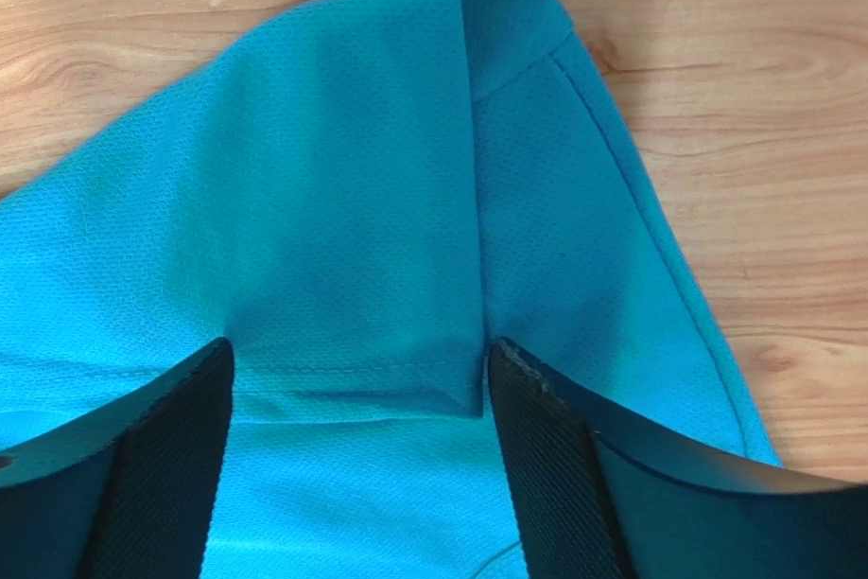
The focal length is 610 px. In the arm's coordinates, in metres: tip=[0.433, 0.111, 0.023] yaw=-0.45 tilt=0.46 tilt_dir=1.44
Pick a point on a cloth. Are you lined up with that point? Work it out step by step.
Cloth: at (363, 204)
Going straight down, the gripper lands at: (364, 341)
Error right in the picture ≈ 0.001 m
Error up in the picture ≈ 0.035 m
Picture right, in the arm's axes = (cos(yaw), sin(yaw)) = (cos(-0.45), sin(-0.45)) = (0.900, -0.435)
Picture up, in the arm's axes = (-sin(yaw), cos(yaw)) = (0.435, 0.900)
Move = error right × picture right + error up × picture up = 0.001 × (0.900, -0.435) + 0.035 × (0.435, 0.900) = (0.016, 0.031) m
Target = tip + move = (0.433, 0.111) + (0.016, 0.031) = (0.449, 0.142) m
Length of the move = √(0.016² + 0.031²) = 0.035 m
Lined up (within 0.02 m)? 0.035 ≥ 0.02, so no
